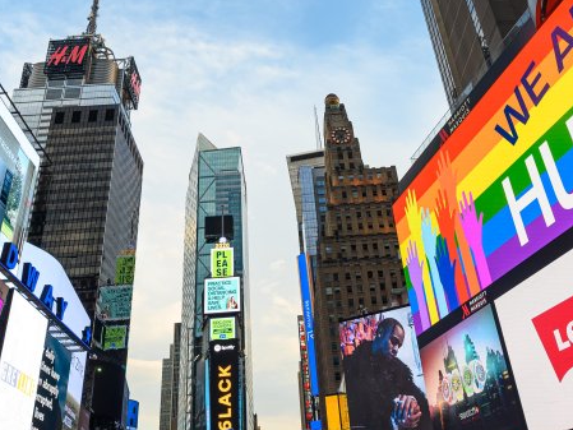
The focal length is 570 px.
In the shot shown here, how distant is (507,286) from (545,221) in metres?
4.70

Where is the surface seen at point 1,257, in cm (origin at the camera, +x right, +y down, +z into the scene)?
(-1693, 235, 3433)

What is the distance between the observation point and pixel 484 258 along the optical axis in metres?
31.9

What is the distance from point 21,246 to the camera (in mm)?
40773

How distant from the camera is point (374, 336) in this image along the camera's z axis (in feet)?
178

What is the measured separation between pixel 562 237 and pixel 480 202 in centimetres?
675

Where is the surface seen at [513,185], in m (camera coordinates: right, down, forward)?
(11.60, -1.62, 28.87)

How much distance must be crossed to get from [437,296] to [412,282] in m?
3.92

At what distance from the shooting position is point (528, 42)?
27.3 meters

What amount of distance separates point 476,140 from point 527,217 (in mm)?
5982

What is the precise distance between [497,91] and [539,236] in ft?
26.9

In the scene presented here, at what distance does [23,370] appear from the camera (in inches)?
1508

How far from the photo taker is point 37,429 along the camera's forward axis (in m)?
43.5

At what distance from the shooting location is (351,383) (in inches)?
2162

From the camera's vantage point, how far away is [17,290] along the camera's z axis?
37.3 m

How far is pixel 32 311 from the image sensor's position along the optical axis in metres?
39.4

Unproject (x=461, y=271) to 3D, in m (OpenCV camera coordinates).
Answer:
(10.58, 3.22, 34.54)

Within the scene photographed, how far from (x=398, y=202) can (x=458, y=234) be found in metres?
9.93
